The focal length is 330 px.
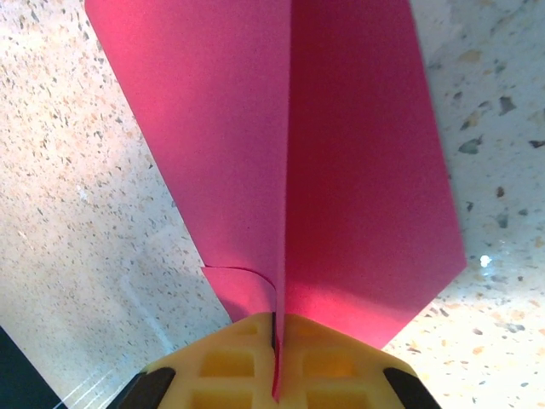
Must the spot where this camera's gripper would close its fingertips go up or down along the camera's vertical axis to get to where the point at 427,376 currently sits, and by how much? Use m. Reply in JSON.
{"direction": "down", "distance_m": 0.019}

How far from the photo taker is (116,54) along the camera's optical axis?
0.109 metres

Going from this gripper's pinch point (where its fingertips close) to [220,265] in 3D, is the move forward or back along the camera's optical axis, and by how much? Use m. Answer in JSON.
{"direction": "forward", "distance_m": 0.038}

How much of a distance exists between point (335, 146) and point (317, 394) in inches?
2.06

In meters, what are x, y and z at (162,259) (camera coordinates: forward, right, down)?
(0.156, -0.052, 0.024)

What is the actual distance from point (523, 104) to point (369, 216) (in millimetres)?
38

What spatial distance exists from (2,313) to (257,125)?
0.511m

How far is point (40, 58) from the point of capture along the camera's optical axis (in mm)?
134

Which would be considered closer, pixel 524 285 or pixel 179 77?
pixel 524 285

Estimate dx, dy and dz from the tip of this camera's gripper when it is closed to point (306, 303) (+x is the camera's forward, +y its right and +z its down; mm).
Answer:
(11, 9, -5)

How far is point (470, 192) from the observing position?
0.074 metres

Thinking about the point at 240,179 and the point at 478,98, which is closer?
the point at 478,98

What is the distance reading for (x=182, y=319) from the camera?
0.564ft

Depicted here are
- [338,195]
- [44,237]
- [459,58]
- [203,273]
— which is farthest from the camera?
[44,237]

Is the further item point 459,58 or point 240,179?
point 240,179

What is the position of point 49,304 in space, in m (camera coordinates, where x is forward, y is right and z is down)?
(0.292, -0.198, 0.086)

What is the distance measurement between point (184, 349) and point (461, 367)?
80 mm

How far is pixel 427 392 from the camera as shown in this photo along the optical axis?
0.055 m

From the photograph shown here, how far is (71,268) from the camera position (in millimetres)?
224

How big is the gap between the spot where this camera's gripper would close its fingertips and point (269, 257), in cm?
2.7

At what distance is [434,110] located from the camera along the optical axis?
70 millimetres

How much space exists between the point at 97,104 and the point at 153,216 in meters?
0.049

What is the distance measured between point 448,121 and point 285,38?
4.0 centimetres

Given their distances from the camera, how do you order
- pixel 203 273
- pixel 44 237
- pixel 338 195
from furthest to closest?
pixel 44 237 > pixel 203 273 > pixel 338 195

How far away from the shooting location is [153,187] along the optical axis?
0.440 feet

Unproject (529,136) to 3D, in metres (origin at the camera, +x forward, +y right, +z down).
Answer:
(0.064, 0.050, -0.014)

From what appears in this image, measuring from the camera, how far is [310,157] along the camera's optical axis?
8.4 centimetres
